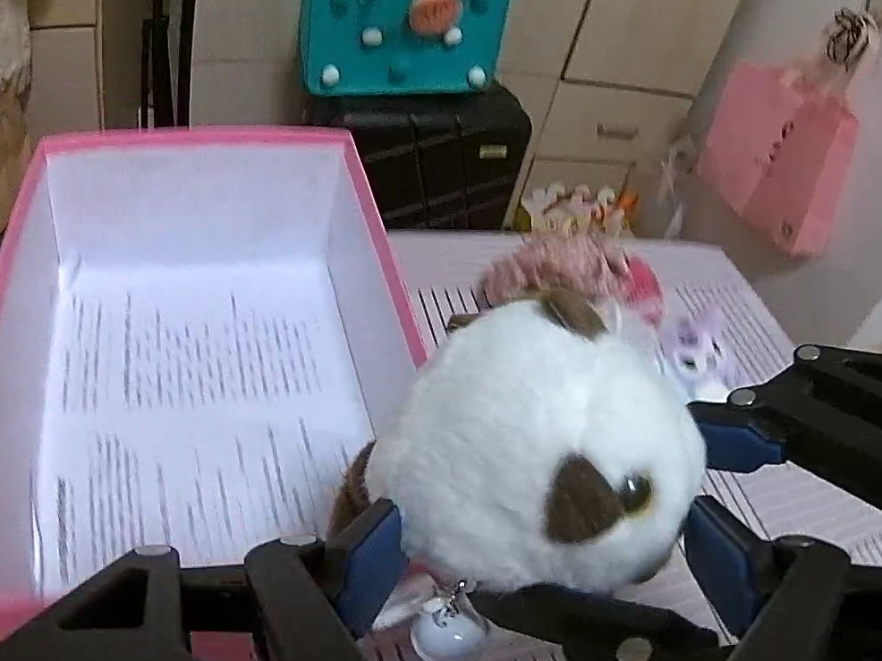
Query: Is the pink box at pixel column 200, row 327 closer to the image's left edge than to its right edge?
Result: yes
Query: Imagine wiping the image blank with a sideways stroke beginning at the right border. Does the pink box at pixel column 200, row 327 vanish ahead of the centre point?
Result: no
